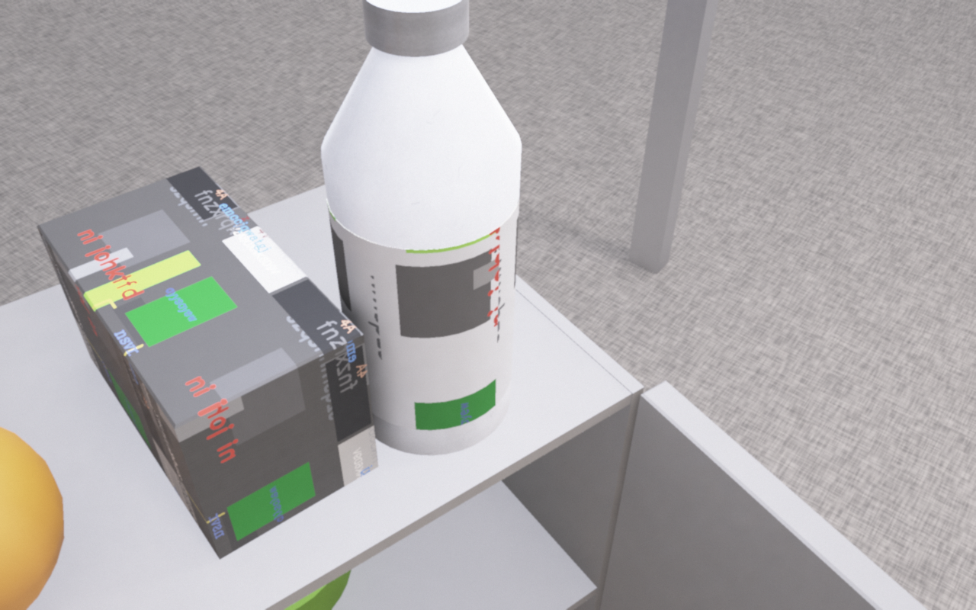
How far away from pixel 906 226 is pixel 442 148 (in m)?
2.430

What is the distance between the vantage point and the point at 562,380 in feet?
1.220

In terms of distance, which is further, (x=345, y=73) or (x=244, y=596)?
(x=345, y=73)

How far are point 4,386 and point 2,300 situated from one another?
2030 millimetres

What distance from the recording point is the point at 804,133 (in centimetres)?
274.7

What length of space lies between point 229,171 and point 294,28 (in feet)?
2.940

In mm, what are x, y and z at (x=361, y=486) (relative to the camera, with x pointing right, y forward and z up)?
(-46, 332, -67)

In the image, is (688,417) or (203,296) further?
(688,417)

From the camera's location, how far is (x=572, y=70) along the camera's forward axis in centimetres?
301.8

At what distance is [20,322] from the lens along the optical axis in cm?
39.4

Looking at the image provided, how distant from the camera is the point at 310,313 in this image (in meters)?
0.297

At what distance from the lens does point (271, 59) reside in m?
3.051

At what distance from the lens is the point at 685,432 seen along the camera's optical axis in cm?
35.3

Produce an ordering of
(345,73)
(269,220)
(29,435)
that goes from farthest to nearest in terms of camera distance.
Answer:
(345,73) → (269,220) → (29,435)

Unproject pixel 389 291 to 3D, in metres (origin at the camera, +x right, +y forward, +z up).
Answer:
(-0.032, 0.289, 0.004)

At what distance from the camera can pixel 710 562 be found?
14.72 inches

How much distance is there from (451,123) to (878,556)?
5.476 feet

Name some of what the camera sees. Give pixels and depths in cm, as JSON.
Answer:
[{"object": "bottle", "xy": [426, 228], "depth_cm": 27.0}]
